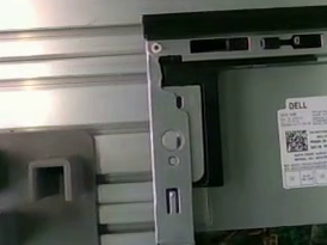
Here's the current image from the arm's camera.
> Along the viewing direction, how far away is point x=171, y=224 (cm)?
Looks like 20.9 cm.
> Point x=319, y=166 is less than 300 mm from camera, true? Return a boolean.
True
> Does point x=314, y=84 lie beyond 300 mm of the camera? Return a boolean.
False
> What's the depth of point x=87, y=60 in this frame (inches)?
It's roughly 15.0 in from the lens.
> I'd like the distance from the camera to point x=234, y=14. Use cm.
Somewhere near 21.1 cm.
